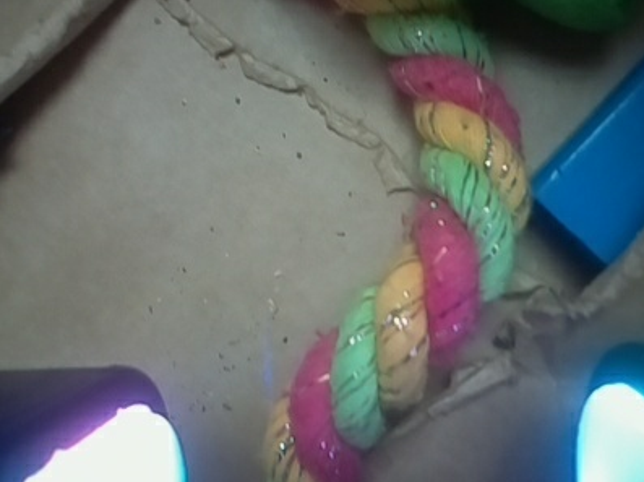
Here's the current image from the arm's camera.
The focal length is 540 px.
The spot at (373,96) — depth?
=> The depth is 4.1 inches.
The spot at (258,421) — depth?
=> The depth is 4.2 inches.
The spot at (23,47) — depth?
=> The depth is 3.9 inches.
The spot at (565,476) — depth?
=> The depth is 3.8 inches.
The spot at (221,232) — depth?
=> The depth is 4.2 inches.
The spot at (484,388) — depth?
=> The depth is 3.9 inches.
